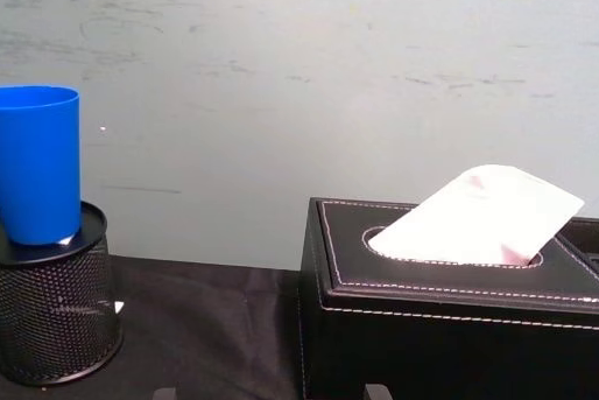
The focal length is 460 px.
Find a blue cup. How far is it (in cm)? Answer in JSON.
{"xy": [21, 127], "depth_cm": 22.7}
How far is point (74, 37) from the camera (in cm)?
59.3
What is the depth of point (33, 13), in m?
0.584
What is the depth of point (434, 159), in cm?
62.7
